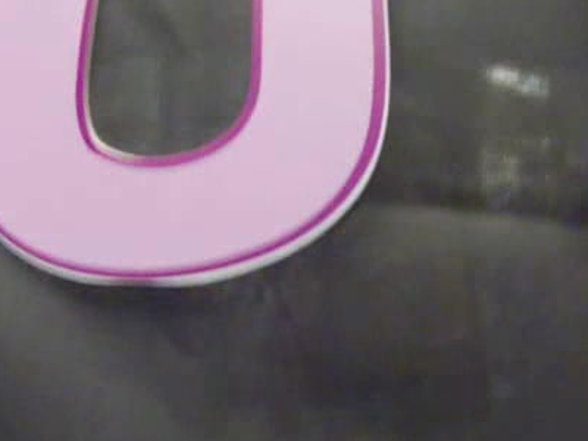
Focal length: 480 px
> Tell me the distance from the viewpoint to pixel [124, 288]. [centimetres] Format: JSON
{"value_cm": 24.7}
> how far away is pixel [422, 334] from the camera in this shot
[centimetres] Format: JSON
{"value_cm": 22.5}
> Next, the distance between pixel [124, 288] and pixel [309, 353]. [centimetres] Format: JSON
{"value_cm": 10.7}
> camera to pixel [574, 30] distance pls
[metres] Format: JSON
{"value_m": 0.217}
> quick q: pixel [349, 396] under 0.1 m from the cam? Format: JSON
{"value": false}
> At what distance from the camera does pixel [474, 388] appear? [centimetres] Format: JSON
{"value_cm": 22.2}
